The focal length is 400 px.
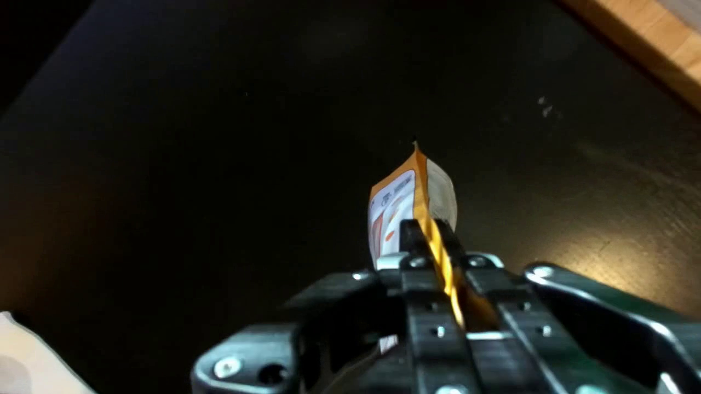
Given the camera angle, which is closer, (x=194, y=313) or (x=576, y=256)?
(x=576, y=256)

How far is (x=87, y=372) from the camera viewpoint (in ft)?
1.36

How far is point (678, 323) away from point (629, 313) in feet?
0.03

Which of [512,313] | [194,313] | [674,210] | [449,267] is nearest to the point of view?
[512,313]

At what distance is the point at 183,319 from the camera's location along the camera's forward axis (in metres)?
0.40

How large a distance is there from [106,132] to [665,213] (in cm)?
54.0

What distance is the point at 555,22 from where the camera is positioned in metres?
0.37

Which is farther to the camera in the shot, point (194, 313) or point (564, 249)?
point (194, 313)

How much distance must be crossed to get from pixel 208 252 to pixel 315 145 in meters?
0.15

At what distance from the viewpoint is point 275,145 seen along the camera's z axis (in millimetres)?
397

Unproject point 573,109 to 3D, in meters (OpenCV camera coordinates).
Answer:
(0.199, -0.082, 0.361)

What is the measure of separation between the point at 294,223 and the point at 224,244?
74 mm

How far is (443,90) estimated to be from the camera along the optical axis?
377 mm

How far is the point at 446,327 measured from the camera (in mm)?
90

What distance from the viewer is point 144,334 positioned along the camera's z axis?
408mm

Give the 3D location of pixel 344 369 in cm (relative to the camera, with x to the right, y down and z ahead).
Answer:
(-0.2, 4.8, 11.5)

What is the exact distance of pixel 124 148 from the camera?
0.42 meters

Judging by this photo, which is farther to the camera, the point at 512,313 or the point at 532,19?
the point at 532,19

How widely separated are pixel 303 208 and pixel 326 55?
15.2 cm

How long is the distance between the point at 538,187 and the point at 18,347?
544 millimetres

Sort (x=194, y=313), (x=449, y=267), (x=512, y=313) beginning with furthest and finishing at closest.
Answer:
(x=194, y=313) > (x=449, y=267) > (x=512, y=313)

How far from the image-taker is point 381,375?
0.09 m

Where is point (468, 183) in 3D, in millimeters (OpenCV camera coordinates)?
(107, -15, 371)
